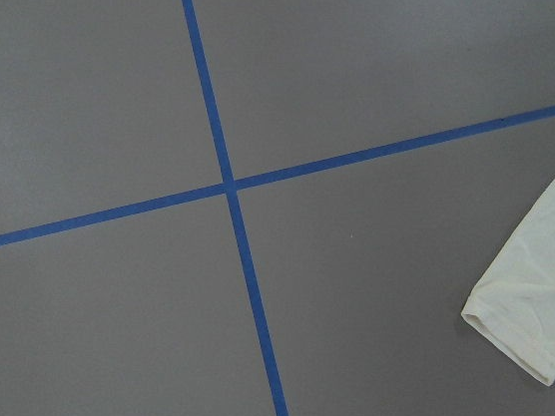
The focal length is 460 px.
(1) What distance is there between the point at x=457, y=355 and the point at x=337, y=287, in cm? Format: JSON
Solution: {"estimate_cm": 11.8}
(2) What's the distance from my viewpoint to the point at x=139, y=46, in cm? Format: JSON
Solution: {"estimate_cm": 46.0}
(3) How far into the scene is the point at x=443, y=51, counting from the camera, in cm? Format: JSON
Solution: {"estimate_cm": 46.1}
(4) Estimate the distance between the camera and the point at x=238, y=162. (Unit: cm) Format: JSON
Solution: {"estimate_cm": 43.8}
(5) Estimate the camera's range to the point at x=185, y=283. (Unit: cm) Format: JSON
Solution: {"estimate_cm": 41.5}
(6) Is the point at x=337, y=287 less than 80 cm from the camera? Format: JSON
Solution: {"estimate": true}
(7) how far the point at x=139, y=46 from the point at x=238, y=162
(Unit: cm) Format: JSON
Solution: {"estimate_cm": 15.5}
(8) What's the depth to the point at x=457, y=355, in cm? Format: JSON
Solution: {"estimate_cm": 40.5}
